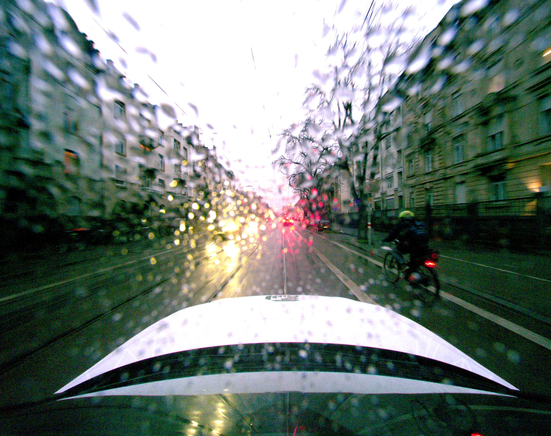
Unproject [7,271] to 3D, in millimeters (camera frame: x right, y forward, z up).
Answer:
(-9023, 6840, -1775)

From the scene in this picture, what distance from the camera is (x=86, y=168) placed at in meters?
18.1

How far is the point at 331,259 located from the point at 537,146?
1493 centimetres

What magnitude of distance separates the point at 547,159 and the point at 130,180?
112 feet

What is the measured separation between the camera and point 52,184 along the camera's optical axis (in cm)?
1358

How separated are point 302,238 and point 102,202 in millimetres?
19117

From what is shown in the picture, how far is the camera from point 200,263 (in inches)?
289

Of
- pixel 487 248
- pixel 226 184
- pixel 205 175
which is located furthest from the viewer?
pixel 226 184

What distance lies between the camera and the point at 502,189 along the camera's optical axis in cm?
1423

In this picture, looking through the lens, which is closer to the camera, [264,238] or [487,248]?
[487,248]

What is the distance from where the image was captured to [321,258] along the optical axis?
7886 mm

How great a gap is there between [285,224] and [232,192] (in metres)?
34.3

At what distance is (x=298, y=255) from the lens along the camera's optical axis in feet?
27.6

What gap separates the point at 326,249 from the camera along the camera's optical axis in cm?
995

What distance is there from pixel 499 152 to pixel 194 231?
93.8 ft

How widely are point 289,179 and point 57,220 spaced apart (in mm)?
28591

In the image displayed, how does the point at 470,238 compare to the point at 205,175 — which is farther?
the point at 205,175

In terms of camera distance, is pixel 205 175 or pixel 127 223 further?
pixel 205 175

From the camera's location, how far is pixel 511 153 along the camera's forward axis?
13212mm

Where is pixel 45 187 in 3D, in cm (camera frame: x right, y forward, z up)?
(-1491, 1316, 185)

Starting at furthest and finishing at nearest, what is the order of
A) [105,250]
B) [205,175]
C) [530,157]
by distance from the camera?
[205,175], [530,157], [105,250]

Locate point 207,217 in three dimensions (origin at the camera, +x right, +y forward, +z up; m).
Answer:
(-11.30, 32.60, -0.07)

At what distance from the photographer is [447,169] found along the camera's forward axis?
18.5 metres
